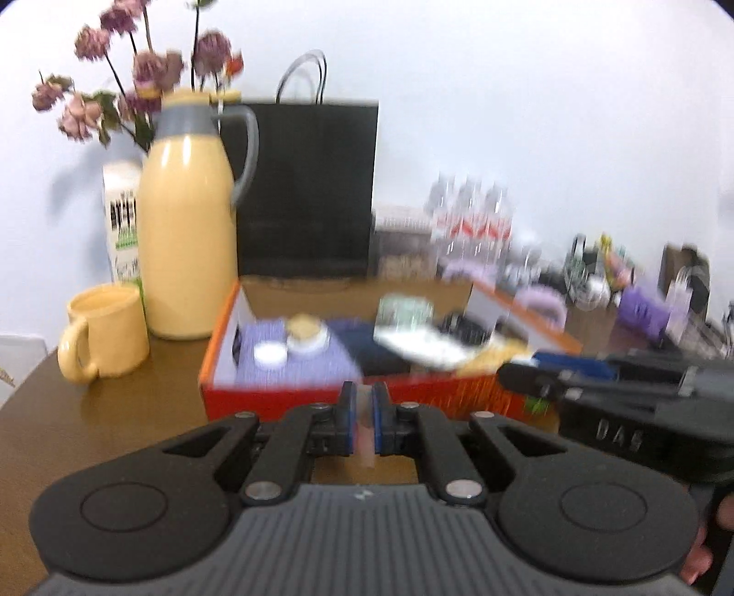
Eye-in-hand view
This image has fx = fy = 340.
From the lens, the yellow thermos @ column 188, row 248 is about 359 millimeters away.
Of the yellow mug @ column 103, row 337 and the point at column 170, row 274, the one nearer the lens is the yellow mug @ column 103, row 337.
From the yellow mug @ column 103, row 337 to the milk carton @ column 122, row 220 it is 221 millimeters.
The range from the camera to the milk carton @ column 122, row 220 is 402 millimeters.
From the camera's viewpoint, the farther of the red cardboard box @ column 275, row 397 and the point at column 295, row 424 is the red cardboard box @ column 275, row 397.
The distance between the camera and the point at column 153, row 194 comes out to 328 millimeters.
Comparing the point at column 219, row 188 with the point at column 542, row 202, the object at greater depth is the point at column 542, row 202.
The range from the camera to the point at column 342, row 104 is 463 millimeters.
